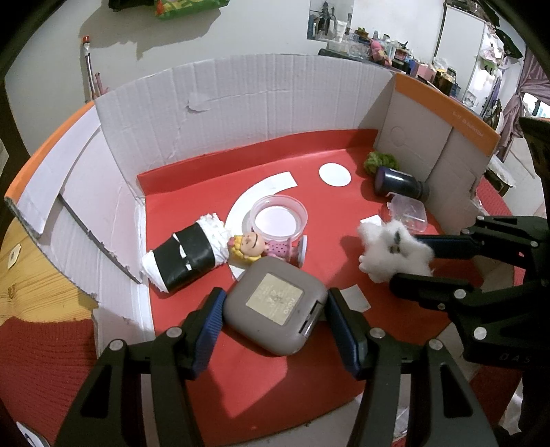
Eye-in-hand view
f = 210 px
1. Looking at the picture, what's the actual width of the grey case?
4.9 centimeters
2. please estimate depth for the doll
12.9 centimeters
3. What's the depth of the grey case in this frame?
10.8 centimeters
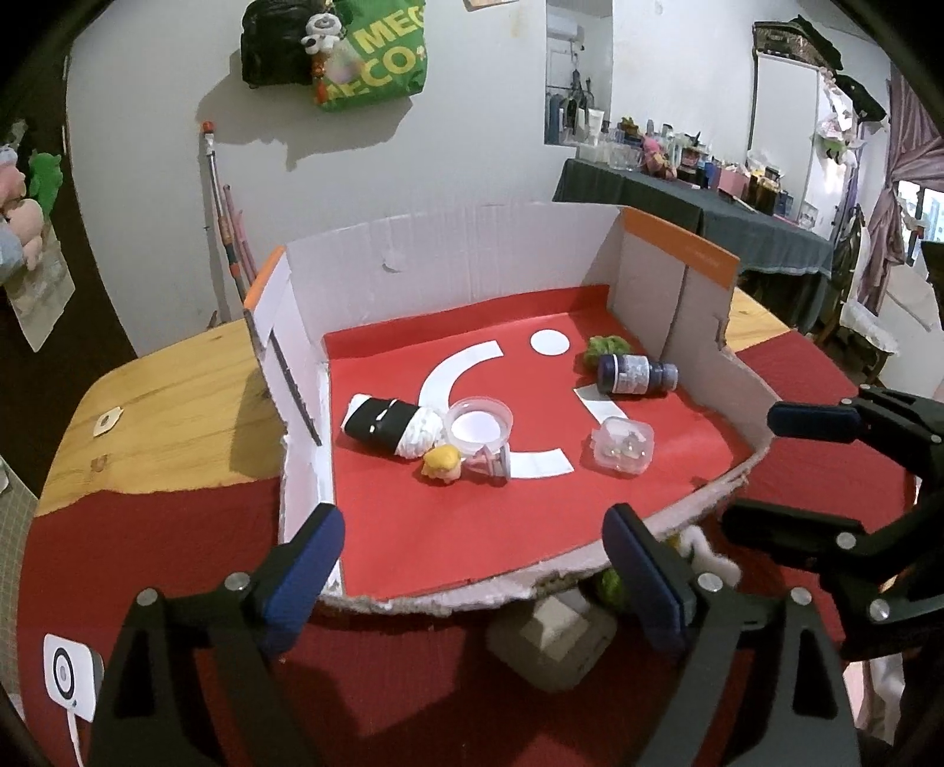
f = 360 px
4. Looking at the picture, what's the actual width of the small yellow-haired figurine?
2.2 centimeters
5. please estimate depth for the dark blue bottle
23.5 centimeters
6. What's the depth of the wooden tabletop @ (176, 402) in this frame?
26.6 centimeters
